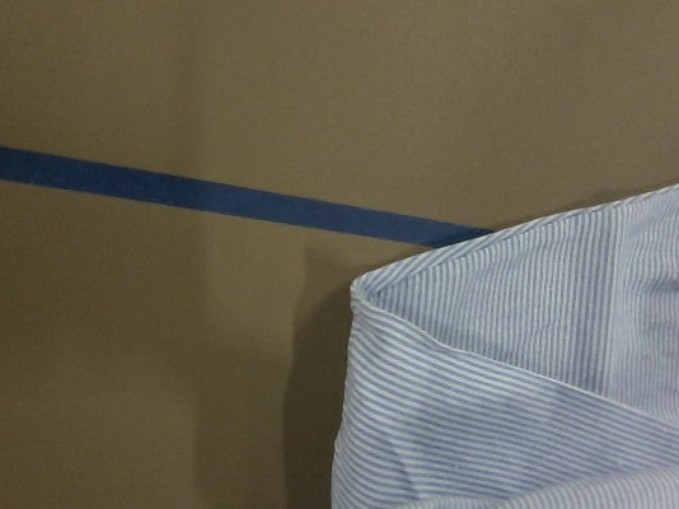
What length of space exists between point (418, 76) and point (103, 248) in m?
0.122

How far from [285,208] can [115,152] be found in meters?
0.056

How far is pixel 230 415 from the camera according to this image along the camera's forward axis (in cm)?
19.7

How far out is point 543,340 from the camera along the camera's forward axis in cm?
23.0

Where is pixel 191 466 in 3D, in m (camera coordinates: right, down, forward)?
(-0.049, 0.069, 0.194)

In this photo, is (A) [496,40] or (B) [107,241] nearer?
(B) [107,241]

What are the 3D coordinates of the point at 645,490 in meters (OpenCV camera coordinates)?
(0.112, 0.086, 0.216)

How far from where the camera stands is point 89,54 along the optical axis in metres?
0.179

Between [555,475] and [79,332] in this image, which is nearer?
[79,332]

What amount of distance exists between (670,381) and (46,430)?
24.0cm

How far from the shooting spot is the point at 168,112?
0.186m

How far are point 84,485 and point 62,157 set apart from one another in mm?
102

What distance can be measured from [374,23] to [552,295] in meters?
0.122

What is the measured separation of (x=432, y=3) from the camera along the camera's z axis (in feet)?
0.691

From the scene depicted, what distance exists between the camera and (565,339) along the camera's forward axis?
9.15 inches

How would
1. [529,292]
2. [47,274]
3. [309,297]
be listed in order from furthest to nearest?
1. [529,292]
2. [309,297]
3. [47,274]

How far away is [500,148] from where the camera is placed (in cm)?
22.2

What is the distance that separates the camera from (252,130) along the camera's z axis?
7.65 inches

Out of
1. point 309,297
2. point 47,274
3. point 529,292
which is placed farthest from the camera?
point 529,292

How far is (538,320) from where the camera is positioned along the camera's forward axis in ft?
0.750

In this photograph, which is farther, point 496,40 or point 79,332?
point 496,40

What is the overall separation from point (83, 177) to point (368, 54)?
0.102 meters

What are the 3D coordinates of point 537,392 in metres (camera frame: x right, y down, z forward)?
(0.073, 0.051, 0.219)
